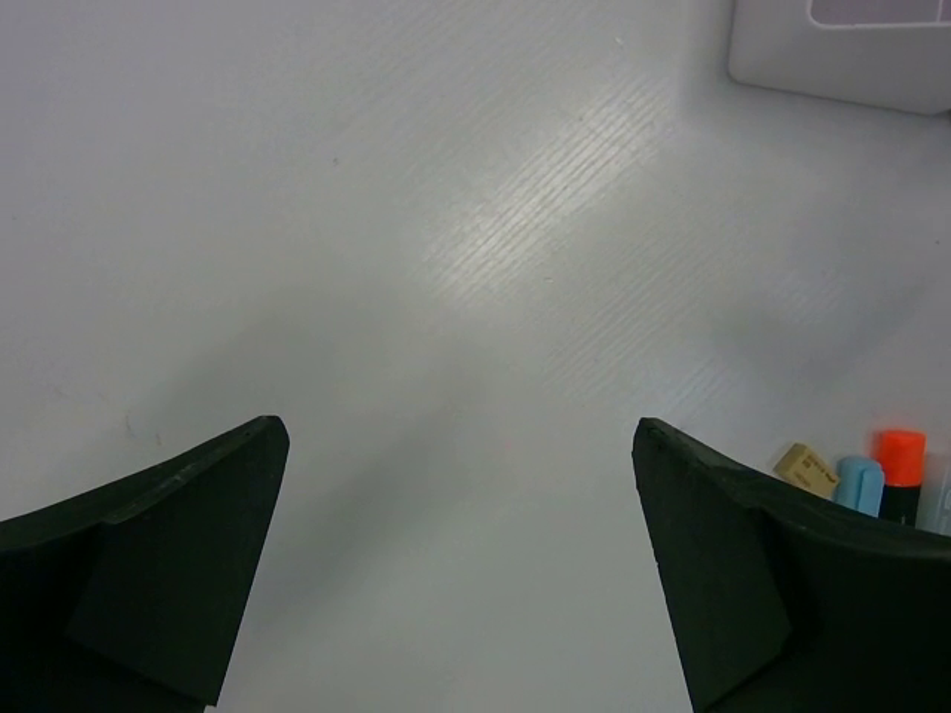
[INFO] axial distance tip to the lilac-white organizer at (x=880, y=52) (centimeters): 20.9
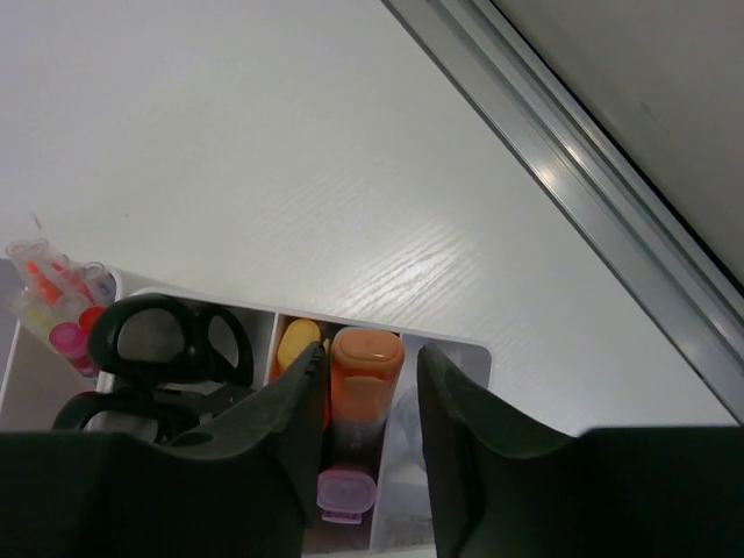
[INFO] axial distance tip to the organizer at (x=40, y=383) (centimeters): 0.9
